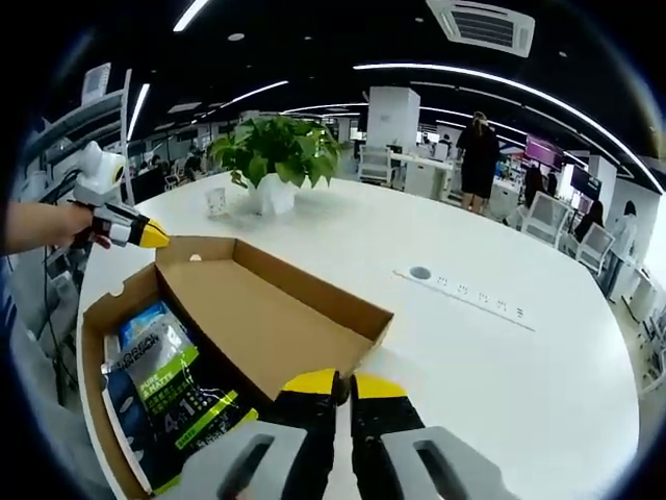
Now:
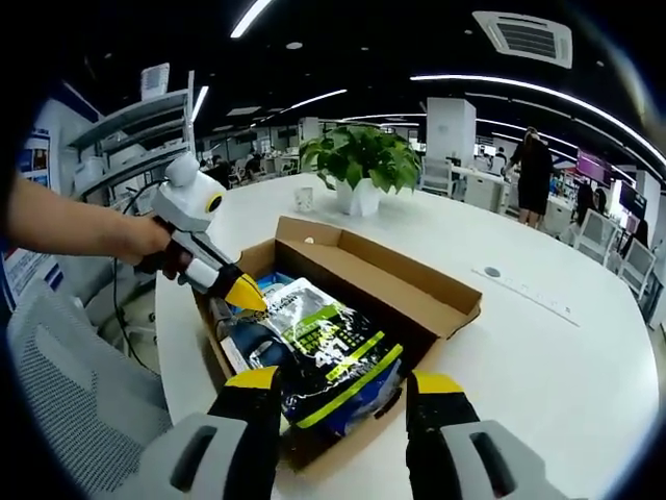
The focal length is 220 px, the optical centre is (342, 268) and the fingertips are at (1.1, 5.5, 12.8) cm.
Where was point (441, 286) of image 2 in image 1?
[343, 307]
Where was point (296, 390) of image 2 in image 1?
[151, 455]
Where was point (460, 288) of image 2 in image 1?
[366, 308]
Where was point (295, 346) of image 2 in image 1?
[148, 405]
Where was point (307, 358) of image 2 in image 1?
[158, 421]
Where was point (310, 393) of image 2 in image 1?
[163, 458]
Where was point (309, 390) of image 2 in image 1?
[162, 455]
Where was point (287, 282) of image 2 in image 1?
[158, 319]
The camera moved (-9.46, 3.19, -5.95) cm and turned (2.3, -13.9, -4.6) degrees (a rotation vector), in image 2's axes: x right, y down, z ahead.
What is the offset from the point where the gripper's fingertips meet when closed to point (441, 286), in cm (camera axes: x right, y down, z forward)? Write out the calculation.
Same point in image 1: (343, 307)
Lens distortion: too large to triangulate
Depth by eye ≈ 31.4 cm
Right of the camera ≈ 15.3 cm
Down from the camera ≈ 2.9 cm
From the fingertips = (right, down, depth) - fingertips = (15.3, 2.9, 31.4) - (1.1, 5.5, 12.8) = (14.2, -2.6, 18.6) cm
Would the fingertips close on that exact spot? no
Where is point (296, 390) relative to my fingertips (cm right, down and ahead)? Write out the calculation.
Same point in image 1: (151, 455)
Lens distortion: too large to triangulate
Depth by eye ≈ 15.4 cm
Right of the camera ≈ -3.7 cm
Down from the camera ≈ 9.7 cm
From the fingertips = (right, down, depth) - fingertips = (-3.7, 9.7, 15.4) - (1.1, 5.5, 12.8) = (-4.8, 4.2, 2.6) cm
Would the fingertips close on that exact spot? no
